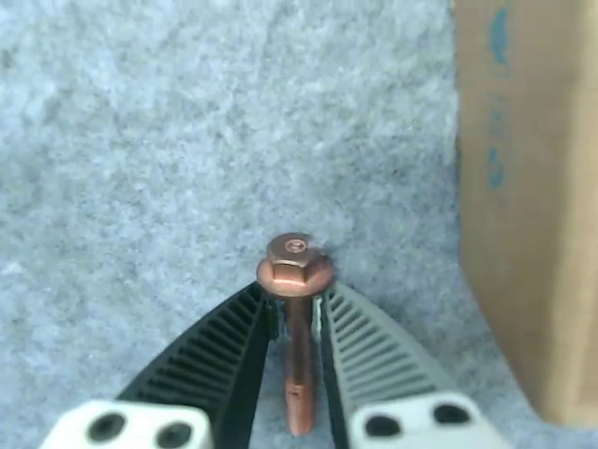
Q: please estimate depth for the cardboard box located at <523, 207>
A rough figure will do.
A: 68 mm
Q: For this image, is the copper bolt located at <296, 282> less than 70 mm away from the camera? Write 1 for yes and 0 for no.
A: 0
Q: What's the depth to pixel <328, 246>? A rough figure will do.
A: 117 mm
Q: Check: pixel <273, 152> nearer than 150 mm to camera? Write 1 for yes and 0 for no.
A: 1
